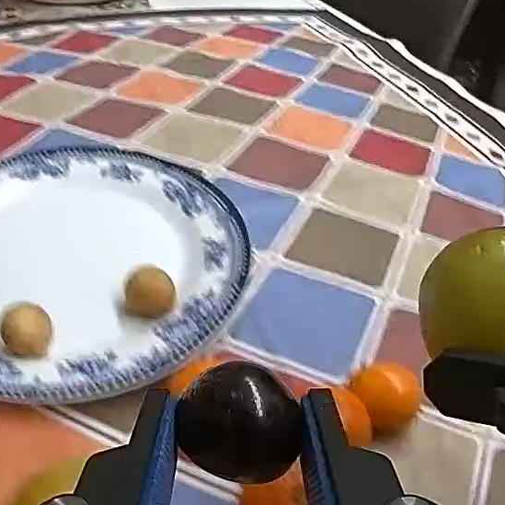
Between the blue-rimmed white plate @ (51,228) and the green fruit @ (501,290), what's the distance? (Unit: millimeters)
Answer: Approximately 279 millimeters.
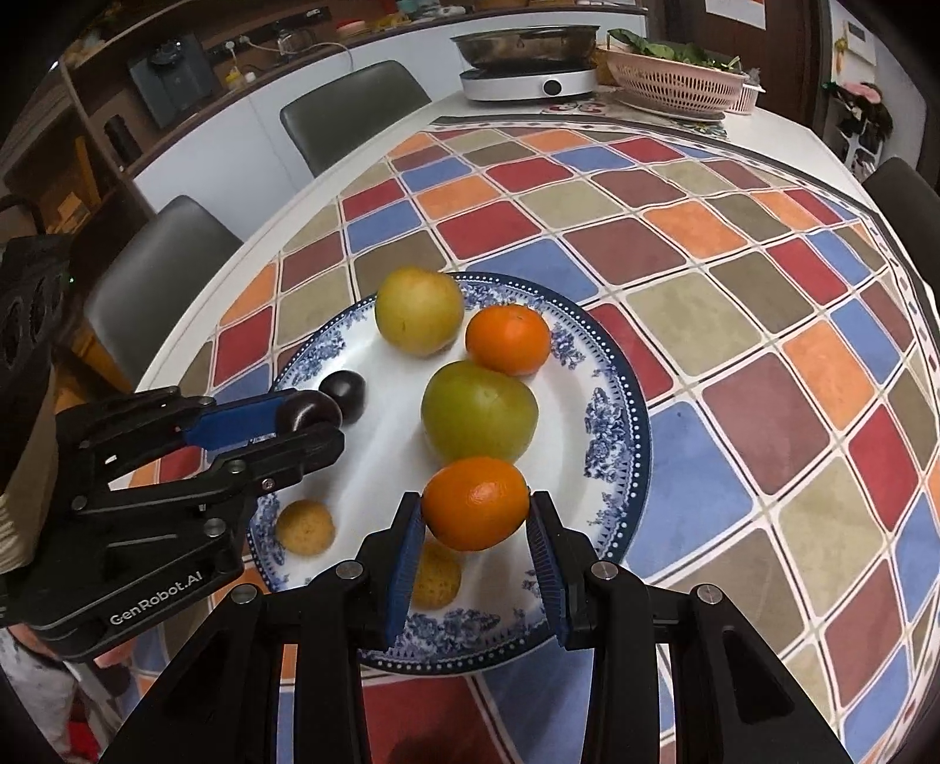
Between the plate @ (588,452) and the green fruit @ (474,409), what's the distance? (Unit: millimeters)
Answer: Approximately 56 millimeters.
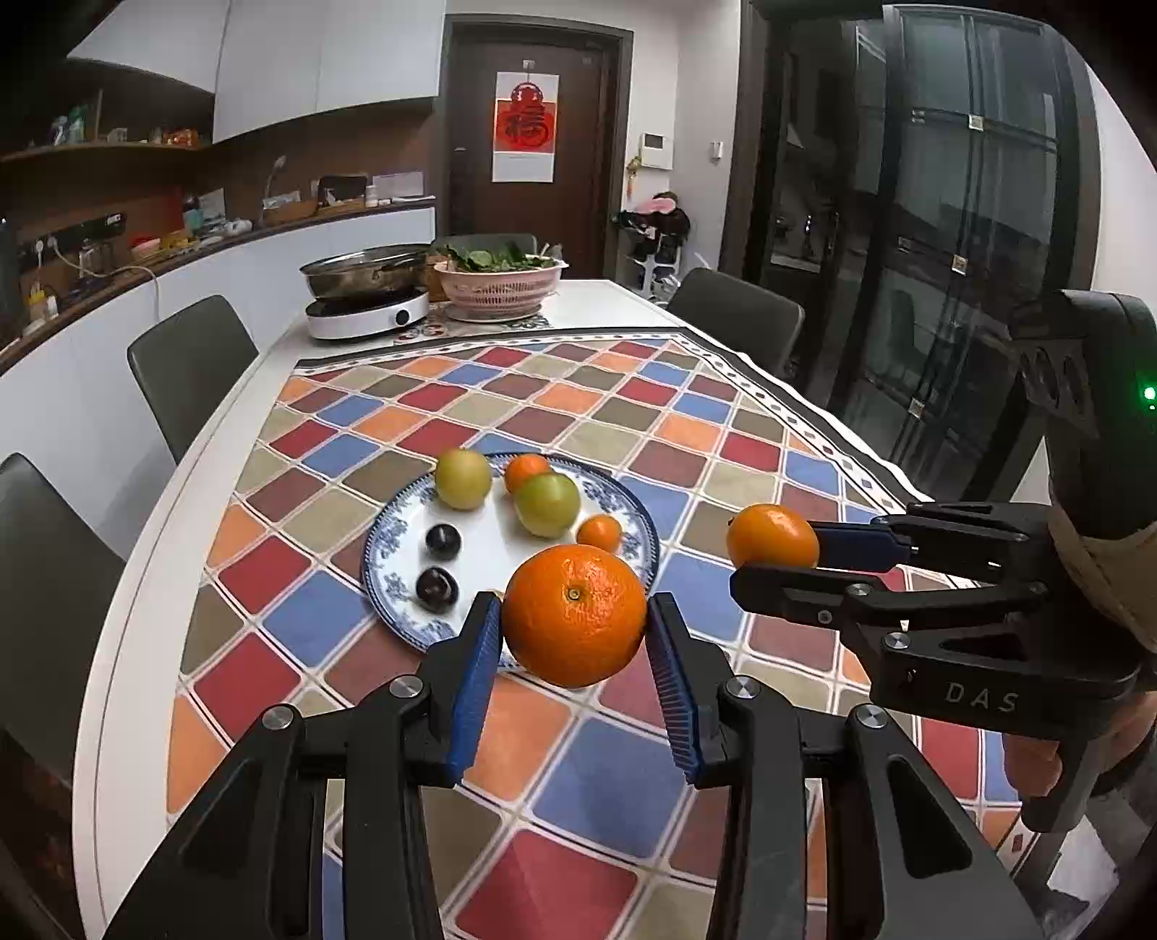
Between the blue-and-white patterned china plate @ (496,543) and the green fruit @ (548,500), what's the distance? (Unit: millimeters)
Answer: Approximately 54 millimeters.
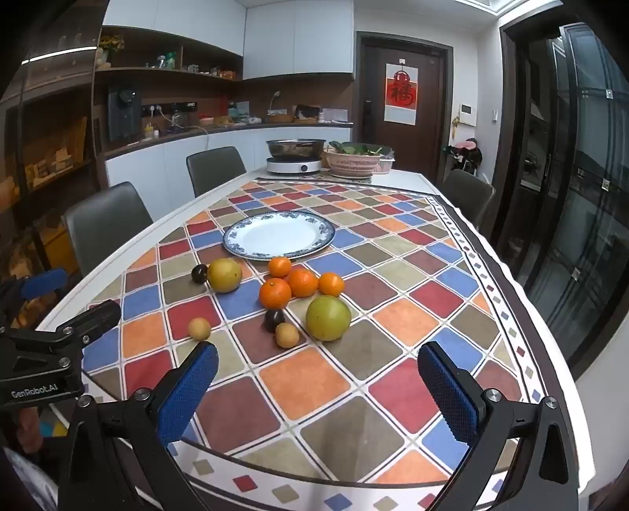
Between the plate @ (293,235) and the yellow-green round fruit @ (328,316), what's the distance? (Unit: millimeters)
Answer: Approximately 264 millimeters.
